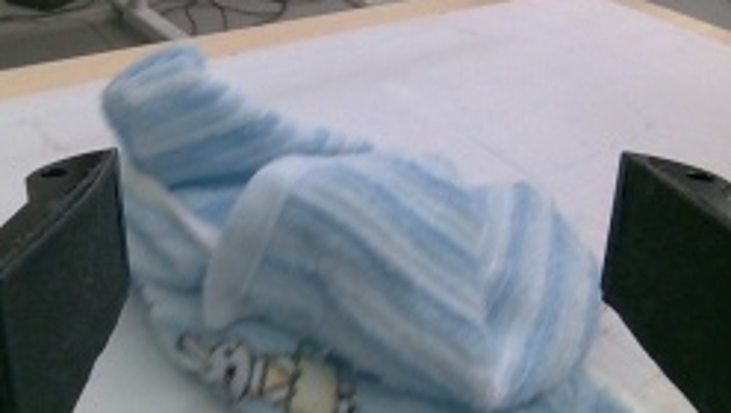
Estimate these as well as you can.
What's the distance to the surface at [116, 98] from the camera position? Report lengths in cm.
About 19.9 centimetres from the camera.
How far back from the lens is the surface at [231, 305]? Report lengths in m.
Approximately 0.201 metres.
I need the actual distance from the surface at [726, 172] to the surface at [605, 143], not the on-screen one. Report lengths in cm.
~6.7 centimetres
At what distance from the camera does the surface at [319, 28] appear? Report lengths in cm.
About 48.9 centimetres.
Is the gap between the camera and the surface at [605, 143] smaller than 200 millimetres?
No.
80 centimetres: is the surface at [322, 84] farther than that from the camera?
No.
